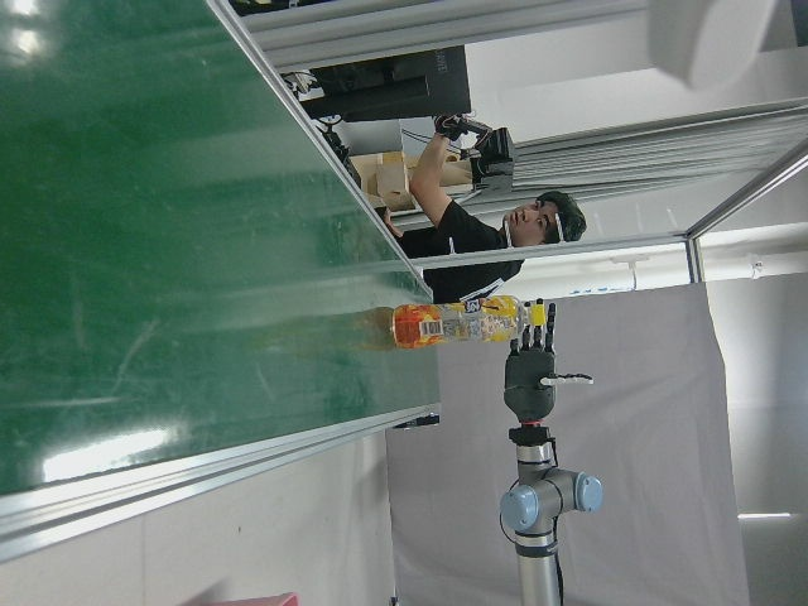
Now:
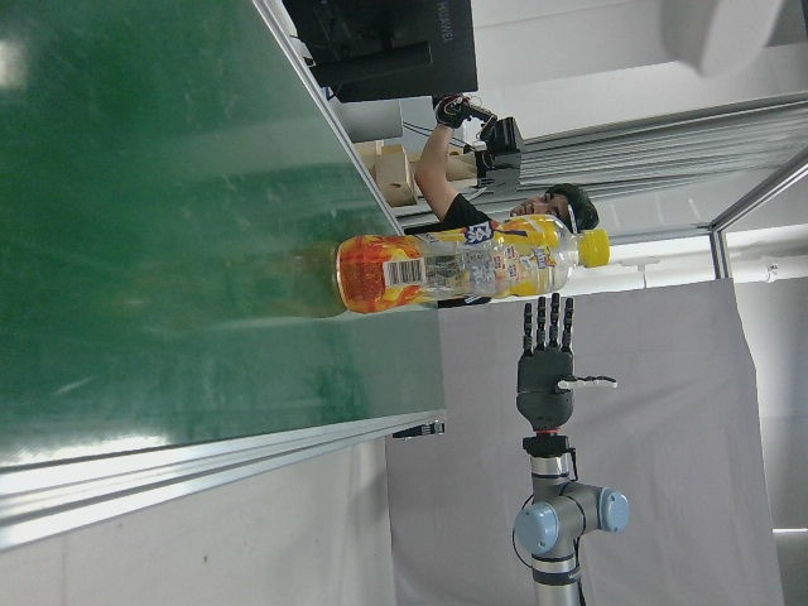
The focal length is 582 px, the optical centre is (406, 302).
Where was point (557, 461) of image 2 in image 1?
[539, 449]
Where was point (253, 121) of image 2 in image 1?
[294, 206]
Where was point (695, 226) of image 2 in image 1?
[671, 234]
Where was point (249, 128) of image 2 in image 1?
[292, 212]
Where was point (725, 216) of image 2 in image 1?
[698, 226]
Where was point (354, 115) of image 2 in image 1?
[357, 131]
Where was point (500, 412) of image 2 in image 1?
[490, 405]
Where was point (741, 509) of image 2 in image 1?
[709, 493]
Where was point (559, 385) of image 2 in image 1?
[542, 382]
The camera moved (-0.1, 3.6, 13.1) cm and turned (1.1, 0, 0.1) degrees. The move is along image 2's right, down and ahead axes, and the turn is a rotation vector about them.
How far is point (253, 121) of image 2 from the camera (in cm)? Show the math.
Same point in image 1: (294, 206)
Lens distortion: small
With the camera's turn undone = (294, 206) rotated by (-1.1, 0, -0.1) degrees = (294, 218)
Disparity in y = 218 - 121 = 97 px
Pixels from centre = 218 - 302 = -84 px
Depth = (focal length * move down - pixels from centre * move ahead) / disparity = (582 * 3.6 - (-84) * 13.1) / 97 = (2095.2 - (-1100.4)) / 97 = 3195.6 / 97 = 32.9 cm
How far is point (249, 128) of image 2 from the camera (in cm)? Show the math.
Same point in image 1: (292, 212)
Lens distortion: small
With the camera's turn undone = (292, 212) rotated by (-1.1, 0, -0.1) degrees = (292, 224)
Disparity in y = 224 - 128 = 96 px
Pixels from centre = 224 - 302 = -78 px
Depth = (focal length * move down - pixels from centre * move ahead) / disparity = (582 * 3.6 - (-78) * 13.1) / 96 = (2095.2 - (-1021.8)) / 96 = 3117 / 96 = 32.5 cm
